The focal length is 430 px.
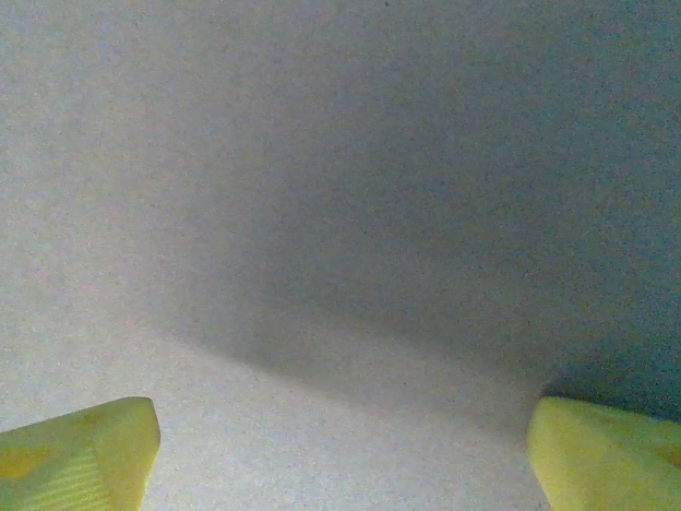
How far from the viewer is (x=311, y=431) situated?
4.77 inches

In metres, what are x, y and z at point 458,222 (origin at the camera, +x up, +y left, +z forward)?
(0.008, -0.029, 0.104)

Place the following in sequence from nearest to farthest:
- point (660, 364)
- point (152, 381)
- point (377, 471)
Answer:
1. point (660, 364)
2. point (377, 471)
3. point (152, 381)

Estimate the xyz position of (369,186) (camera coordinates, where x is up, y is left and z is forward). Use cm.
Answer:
(1.8, -0.7, 11.1)

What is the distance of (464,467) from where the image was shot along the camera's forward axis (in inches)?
4.26

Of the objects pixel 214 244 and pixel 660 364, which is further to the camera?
pixel 214 244

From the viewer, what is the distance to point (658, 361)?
0.303 ft

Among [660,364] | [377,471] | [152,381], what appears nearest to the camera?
[660,364]

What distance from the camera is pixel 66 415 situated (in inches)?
3.18

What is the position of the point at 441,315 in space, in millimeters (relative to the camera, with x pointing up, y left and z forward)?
(-15, -25, 107)

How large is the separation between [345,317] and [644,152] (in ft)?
0.26

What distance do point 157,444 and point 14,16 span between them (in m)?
0.15

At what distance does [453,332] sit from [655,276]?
45mm

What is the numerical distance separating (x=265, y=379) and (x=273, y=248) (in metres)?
0.04

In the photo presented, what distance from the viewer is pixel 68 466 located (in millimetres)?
65

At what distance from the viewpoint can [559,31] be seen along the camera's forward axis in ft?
0.30

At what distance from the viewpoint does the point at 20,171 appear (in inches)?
6.05

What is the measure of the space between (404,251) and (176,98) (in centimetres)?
8.3

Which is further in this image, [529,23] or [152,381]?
[152,381]

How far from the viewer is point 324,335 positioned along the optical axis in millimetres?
117

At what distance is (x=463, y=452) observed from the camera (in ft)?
0.35

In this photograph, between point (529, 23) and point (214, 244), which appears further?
point (214, 244)

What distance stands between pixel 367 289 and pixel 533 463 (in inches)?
2.19
